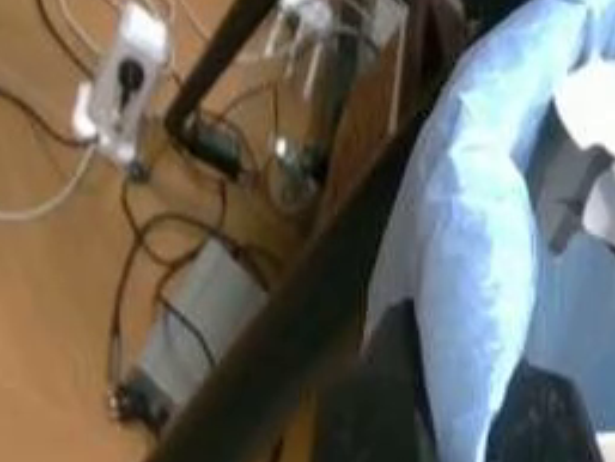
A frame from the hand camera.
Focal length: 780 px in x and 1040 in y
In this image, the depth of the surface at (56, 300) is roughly 42.1 in.
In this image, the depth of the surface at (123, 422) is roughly 40.5 in.
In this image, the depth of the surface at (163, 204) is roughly 50.5 in.
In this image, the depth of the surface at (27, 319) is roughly 40.5 in.
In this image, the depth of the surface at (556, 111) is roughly 5.2 in.
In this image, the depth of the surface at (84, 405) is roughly 39.7 in.
